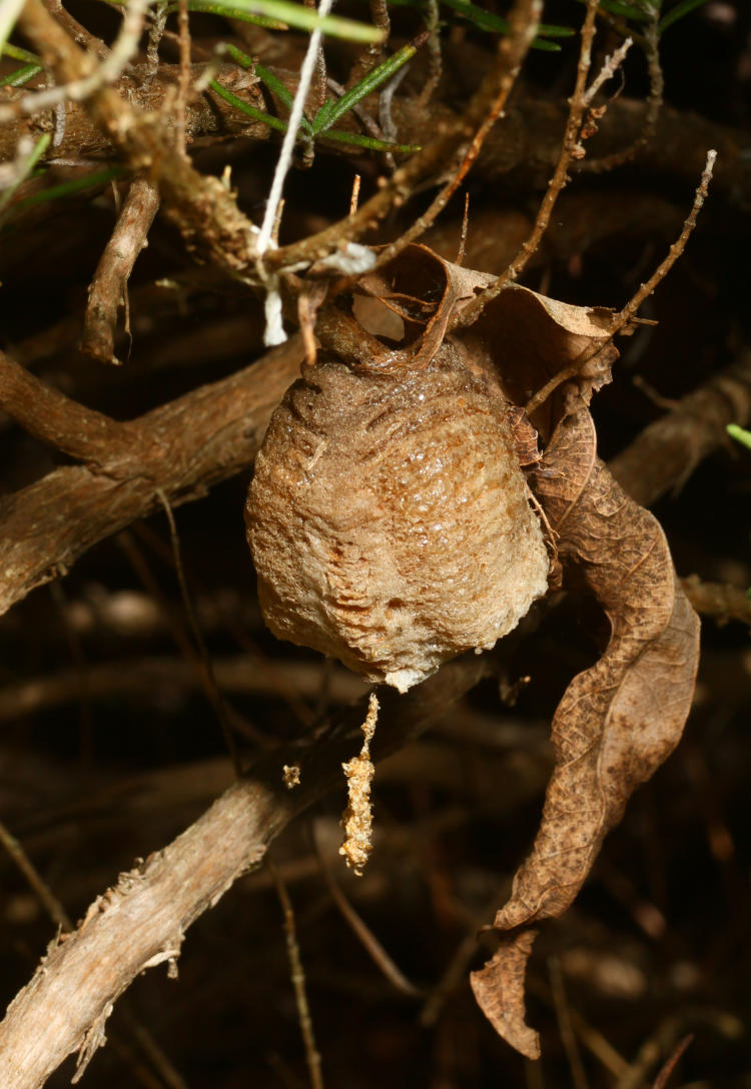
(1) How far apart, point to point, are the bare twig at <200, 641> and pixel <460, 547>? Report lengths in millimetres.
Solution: 42 mm
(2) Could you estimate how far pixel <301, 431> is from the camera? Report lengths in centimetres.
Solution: 10.0 cm
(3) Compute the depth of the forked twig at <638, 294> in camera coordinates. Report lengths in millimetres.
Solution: 102 mm
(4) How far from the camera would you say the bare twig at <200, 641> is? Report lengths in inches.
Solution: 5.3 in
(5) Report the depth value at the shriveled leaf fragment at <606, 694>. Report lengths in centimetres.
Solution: 11.6 cm
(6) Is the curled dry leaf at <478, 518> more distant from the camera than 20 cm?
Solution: Nope
